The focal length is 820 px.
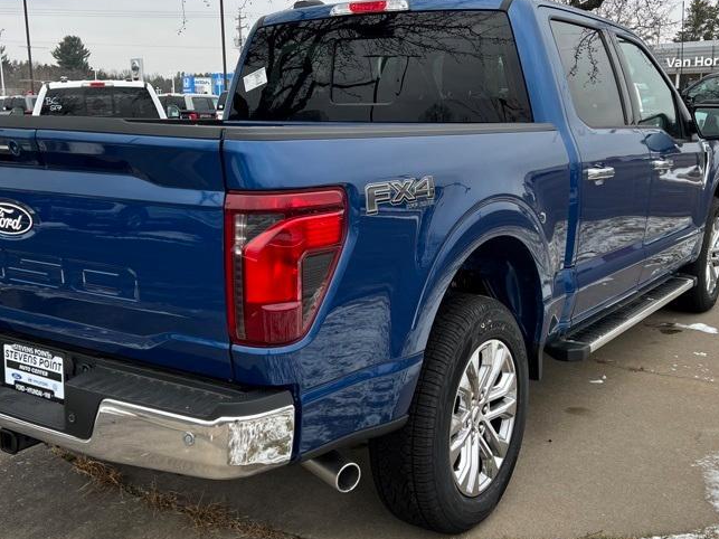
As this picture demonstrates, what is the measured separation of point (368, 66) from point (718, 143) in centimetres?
359

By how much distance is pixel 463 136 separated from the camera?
9.18 ft

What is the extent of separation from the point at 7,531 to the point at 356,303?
5.89 feet

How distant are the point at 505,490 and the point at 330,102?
1938mm

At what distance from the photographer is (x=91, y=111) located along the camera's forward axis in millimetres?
12335

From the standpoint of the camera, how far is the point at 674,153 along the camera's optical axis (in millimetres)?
4847

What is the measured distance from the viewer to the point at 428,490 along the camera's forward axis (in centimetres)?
274

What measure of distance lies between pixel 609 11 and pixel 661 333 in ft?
25.8

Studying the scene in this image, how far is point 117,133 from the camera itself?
87.8 inches

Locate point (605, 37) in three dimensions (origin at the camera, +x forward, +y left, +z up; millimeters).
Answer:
(4378, -1314, 1242)

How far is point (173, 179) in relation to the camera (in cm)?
214

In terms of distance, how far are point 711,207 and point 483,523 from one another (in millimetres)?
3769

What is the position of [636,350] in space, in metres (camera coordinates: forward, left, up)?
(5.38, -1.80, -0.53)

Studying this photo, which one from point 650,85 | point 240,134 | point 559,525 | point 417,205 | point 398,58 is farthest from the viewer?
point 650,85

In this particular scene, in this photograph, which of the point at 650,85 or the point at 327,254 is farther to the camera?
the point at 650,85

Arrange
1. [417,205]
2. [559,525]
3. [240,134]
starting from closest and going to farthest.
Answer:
[240,134] < [417,205] < [559,525]

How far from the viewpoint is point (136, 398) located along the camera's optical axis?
2239 millimetres

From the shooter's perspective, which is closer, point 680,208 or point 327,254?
point 327,254

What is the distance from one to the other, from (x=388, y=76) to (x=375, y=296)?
174 centimetres

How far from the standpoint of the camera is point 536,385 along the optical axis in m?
4.74

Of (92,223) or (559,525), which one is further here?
(559,525)

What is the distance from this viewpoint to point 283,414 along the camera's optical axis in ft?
7.17

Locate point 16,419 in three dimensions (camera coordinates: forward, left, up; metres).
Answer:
(2.51, 1.06, -0.47)
